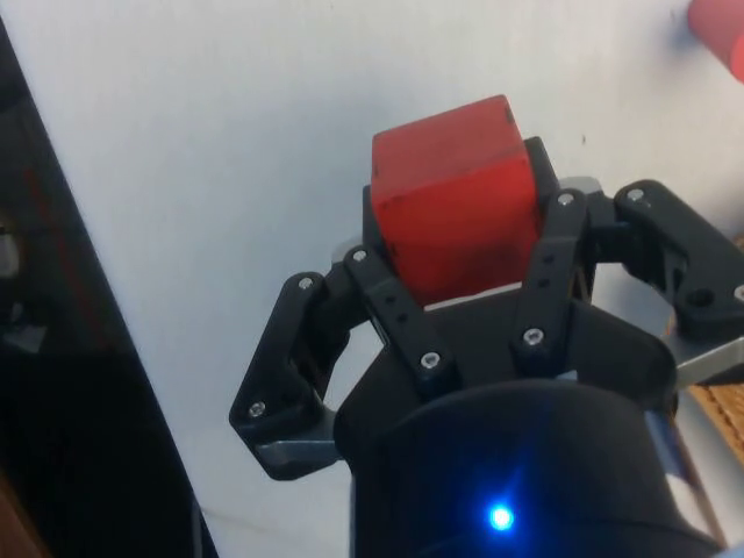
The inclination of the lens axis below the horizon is 54°.
